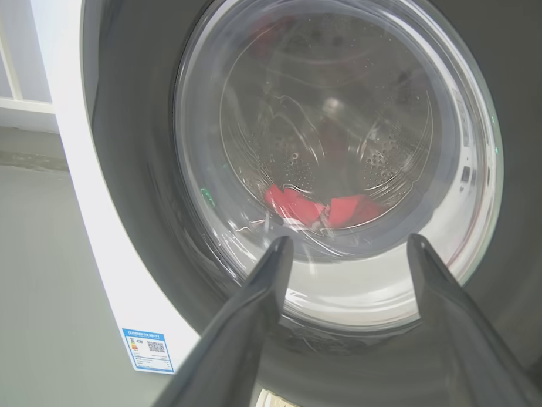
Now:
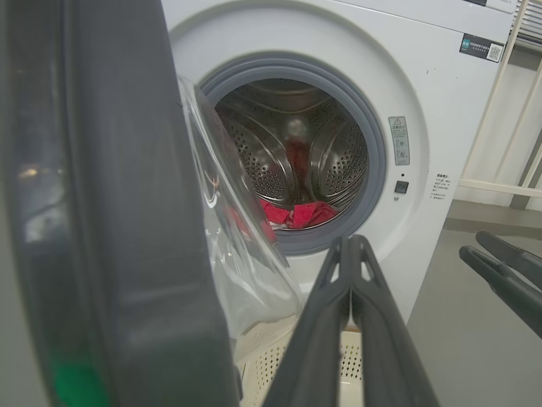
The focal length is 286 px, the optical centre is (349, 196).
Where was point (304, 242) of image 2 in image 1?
[343, 246]
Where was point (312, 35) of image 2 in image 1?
out of view
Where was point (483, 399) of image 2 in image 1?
out of view
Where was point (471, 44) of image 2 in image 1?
out of view
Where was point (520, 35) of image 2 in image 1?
out of view
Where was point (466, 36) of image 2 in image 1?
out of view
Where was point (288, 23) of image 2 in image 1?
out of view
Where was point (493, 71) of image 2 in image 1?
out of view
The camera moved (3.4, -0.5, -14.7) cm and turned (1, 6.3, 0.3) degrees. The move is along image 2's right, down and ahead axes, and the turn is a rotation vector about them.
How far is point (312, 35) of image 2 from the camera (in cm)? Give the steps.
Same point in image 1: out of view, so can't triangulate
Depth ≈ 38.0 cm
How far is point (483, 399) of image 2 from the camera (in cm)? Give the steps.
Same point in image 1: out of view, so can't triangulate
Depth ≈ 62.9 cm
